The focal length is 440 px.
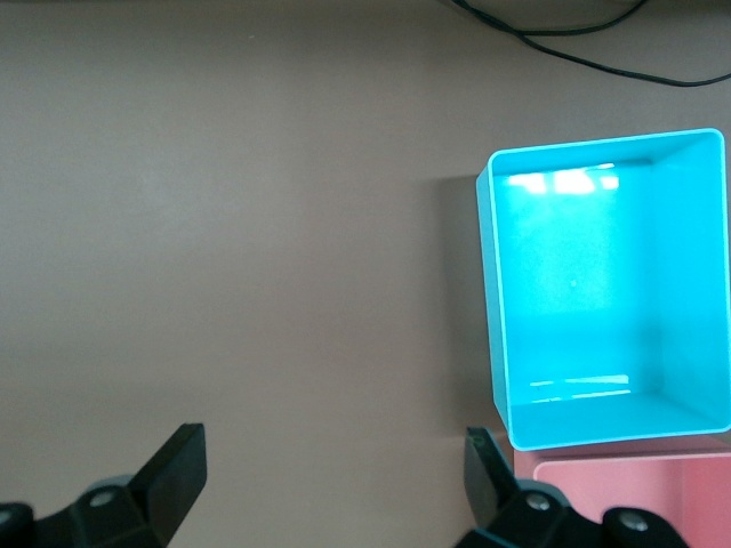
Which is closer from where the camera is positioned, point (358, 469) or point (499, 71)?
point (499, 71)

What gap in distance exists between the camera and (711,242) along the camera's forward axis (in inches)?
18.08

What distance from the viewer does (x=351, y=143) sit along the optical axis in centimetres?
55.2

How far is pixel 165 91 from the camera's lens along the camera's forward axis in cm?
55.1

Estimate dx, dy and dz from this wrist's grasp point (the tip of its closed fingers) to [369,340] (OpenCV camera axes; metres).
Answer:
(0.012, 0.024, 0.405)

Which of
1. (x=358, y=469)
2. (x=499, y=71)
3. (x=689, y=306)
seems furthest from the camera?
(x=358, y=469)

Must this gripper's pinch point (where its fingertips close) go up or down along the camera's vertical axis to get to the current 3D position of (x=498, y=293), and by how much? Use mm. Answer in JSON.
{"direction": "up", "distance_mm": 41}

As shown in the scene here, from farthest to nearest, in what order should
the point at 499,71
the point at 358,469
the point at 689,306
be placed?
1. the point at 358,469
2. the point at 499,71
3. the point at 689,306

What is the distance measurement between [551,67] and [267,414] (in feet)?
1.861

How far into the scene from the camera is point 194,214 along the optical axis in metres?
0.561

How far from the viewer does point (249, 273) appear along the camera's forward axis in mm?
565

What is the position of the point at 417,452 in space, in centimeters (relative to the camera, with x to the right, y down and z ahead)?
(6.4, 23.2, 57.7)

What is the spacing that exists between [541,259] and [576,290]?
0.059 metres

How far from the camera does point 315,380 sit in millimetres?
573

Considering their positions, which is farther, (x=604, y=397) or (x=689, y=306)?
(x=604, y=397)

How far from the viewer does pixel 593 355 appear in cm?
56.1

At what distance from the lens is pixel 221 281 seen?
567mm

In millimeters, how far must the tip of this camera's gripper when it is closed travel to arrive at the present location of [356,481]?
468

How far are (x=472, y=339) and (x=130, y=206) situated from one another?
469mm

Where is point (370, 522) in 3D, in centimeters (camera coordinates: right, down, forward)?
(0.3, 32.9, 58.5)

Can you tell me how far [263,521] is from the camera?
58.8 cm

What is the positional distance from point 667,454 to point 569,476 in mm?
131

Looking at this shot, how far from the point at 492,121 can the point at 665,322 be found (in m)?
0.330

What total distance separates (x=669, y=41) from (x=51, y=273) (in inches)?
32.69

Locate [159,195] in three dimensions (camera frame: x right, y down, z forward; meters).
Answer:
(-0.266, -0.102, 0.560)

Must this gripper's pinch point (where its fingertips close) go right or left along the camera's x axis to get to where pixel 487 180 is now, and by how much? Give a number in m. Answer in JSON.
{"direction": "right", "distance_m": 0.136}

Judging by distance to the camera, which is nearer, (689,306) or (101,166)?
(689,306)
